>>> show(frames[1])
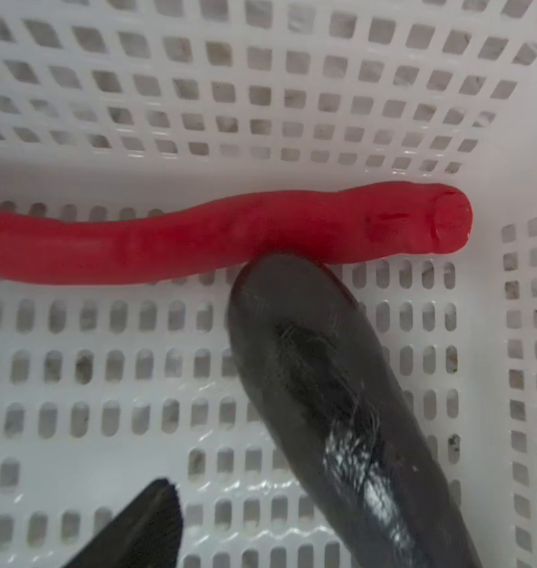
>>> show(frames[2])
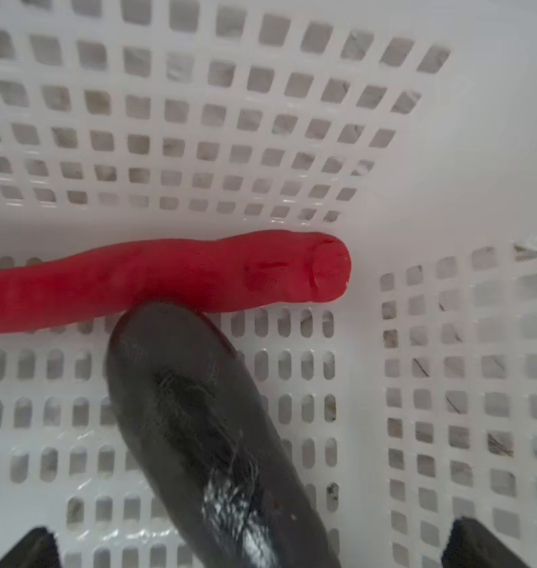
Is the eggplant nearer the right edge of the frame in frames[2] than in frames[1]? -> no
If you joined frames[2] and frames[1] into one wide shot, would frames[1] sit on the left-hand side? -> yes
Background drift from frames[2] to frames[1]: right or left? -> right
